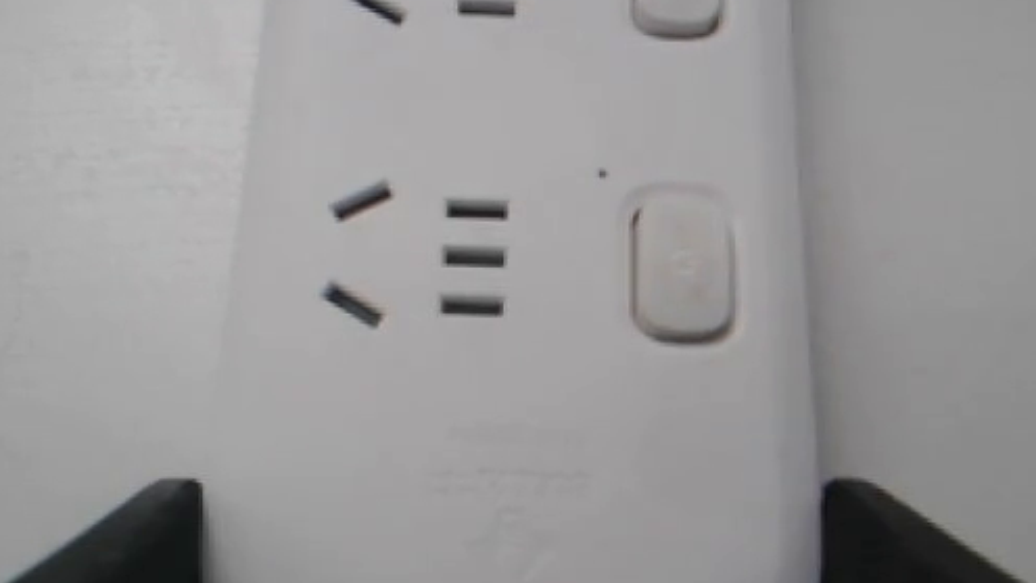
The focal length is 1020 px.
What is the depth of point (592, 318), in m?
0.119
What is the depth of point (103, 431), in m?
0.146
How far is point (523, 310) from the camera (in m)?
0.119
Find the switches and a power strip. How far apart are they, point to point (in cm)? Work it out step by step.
Switches: pixel (679, 264), depth ≈ 12.2 cm
Power strip: pixel (510, 389), depth ≈ 11.6 cm
Offset in the image plane ≈ 2.5 cm
Depth offset = 12.2 - 11.6 = 0.6 cm
Straight-line distance = sqrt(offset in the image plane^2 + depth offset^2) = sqrt(2.5^2 + 0.6^2) = 2.6 cm
